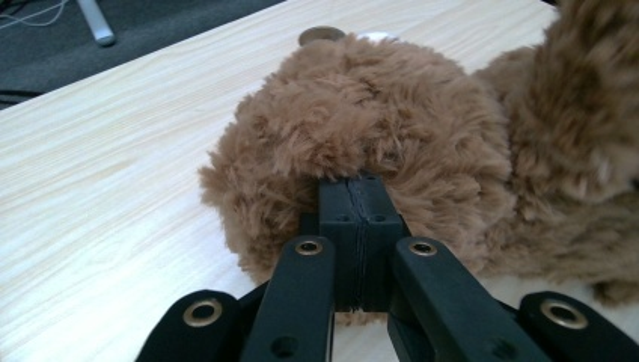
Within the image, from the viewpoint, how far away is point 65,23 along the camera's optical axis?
1443 mm

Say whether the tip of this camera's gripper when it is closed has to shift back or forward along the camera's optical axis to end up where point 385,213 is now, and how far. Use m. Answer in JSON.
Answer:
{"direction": "back", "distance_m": 0.028}

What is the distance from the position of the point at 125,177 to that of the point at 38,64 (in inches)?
59.40

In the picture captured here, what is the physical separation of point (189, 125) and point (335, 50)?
16.8 cm

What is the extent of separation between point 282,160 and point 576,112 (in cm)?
11.5

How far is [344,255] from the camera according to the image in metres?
0.08

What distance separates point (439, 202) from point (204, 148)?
0.613ft

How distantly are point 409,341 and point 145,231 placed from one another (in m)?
0.19

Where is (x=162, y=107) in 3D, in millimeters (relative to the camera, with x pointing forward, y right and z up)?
(271, -131, 61)

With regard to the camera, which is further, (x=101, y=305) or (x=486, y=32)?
(x=486, y=32)

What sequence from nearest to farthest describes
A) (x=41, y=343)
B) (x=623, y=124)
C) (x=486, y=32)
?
(x=623, y=124) < (x=41, y=343) < (x=486, y=32)

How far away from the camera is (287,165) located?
0.344ft

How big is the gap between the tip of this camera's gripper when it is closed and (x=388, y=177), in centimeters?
1.9

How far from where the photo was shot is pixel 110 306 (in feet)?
0.60

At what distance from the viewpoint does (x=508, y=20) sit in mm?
349

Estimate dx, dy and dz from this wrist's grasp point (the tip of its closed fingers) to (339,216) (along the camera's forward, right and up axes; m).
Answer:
(-0.028, -0.004, -0.002)

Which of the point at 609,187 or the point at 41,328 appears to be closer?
the point at 609,187

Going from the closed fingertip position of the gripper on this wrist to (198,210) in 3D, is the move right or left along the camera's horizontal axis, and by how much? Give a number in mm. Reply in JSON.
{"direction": "left", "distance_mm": 90}

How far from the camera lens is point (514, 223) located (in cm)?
13.9

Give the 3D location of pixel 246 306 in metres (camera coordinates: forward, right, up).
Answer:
(0.068, -0.015, -0.026)

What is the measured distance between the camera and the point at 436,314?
0.184 feet

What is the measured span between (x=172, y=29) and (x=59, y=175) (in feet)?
4.76

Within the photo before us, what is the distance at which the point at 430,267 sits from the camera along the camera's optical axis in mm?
68

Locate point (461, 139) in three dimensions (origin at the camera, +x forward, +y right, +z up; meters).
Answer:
(0.117, 0.051, 0.015)

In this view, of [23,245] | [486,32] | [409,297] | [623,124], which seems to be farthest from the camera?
[486,32]

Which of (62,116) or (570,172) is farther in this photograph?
(62,116)

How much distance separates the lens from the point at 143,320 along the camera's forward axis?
0.18 metres
